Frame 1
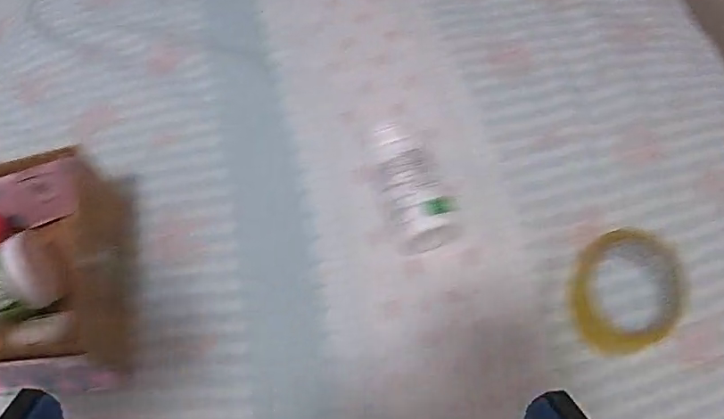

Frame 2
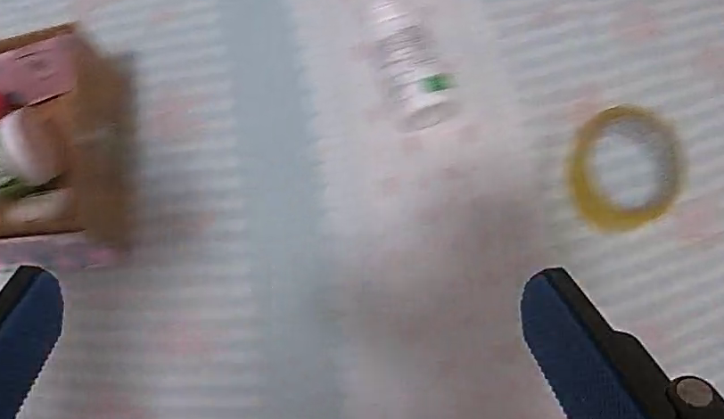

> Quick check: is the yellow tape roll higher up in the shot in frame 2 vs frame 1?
yes
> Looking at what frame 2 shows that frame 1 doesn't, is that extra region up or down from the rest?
down
